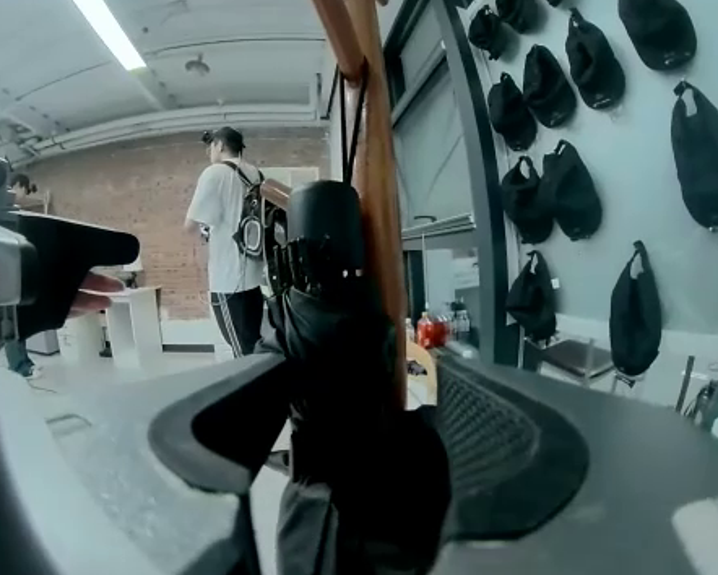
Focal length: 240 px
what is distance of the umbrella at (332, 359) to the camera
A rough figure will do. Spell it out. one hundred three millimetres
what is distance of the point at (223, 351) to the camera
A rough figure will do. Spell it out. one thousand nine hundred ninety-four millimetres
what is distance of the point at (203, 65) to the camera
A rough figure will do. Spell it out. one thousand one hundred sixty-two millimetres
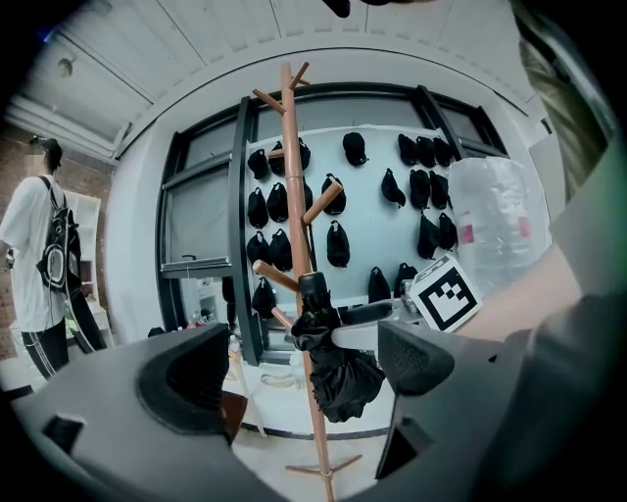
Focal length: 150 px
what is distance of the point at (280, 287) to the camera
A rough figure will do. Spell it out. nine hundred seven millimetres
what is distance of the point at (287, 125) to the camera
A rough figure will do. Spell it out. two hundred sixty millimetres
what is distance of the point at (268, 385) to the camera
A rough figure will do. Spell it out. six hundred twenty-six millimetres
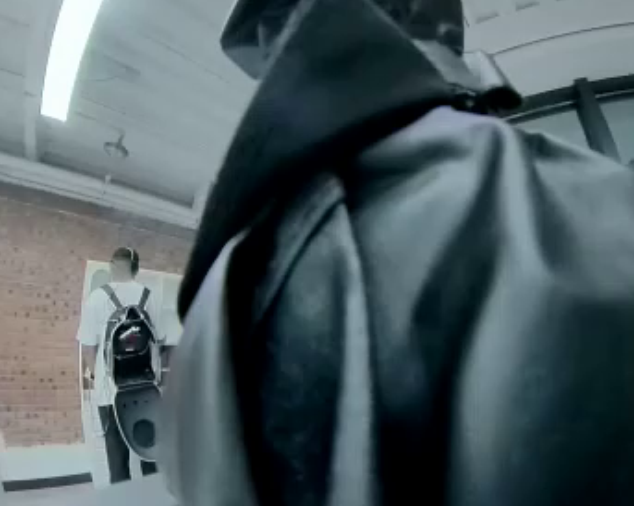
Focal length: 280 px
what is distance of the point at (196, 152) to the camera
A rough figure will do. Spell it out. two thousand six hundred eleven millimetres
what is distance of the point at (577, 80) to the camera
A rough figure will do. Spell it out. one thousand nineteen millimetres
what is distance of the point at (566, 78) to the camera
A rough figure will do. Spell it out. one thousand sixty millimetres
